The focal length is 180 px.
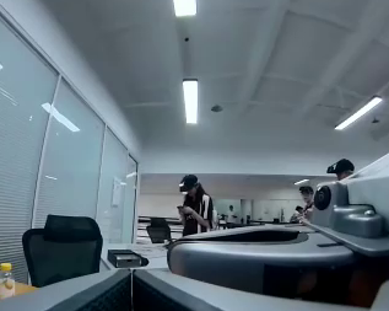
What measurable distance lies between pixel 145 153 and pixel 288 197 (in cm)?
429.1

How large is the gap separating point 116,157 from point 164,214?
274.5 centimetres

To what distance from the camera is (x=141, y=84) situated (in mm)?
3262

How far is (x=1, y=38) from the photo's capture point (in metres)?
0.692

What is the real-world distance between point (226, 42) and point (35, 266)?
3.485 meters

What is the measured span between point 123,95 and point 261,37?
7.854 feet

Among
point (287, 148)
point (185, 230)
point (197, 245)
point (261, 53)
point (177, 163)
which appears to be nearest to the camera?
point (197, 245)

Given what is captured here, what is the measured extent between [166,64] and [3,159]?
2.761m

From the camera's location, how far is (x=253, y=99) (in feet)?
13.671

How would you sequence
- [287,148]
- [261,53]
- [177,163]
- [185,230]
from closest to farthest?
[185,230] → [261,53] → [177,163] → [287,148]

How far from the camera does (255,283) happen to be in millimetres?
81

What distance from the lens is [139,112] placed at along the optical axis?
12.957 feet

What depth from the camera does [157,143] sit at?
167.82 inches

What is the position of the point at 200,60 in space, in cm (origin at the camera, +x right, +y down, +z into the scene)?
(16.7, -159.0, 312.0)

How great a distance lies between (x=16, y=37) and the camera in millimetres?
819

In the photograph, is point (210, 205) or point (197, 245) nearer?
point (197, 245)

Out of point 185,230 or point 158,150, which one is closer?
point 185,230

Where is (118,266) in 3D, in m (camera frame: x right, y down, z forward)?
(-0.471, 0.748, 1.037)

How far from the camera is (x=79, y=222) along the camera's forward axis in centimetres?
89.3

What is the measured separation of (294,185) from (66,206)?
588.7cm

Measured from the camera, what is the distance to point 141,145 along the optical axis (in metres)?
4.195

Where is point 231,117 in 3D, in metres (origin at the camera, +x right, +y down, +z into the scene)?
(0.897, -0.910, 4.672)

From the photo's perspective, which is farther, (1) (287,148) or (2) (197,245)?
(1) (287,148)
